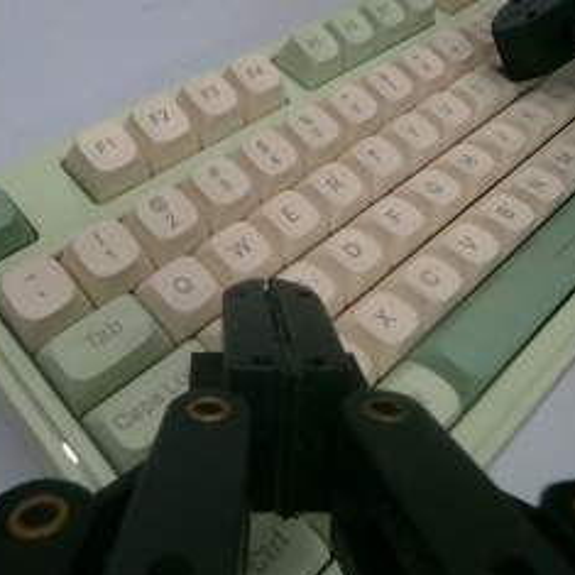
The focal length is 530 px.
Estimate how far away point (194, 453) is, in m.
0.06
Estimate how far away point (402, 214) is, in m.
0.15
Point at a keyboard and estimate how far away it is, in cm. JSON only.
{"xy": [471, 201], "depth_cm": 16.3}
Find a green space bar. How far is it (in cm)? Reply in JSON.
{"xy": [478, 336], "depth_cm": 13.2}
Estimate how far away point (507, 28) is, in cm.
17.5
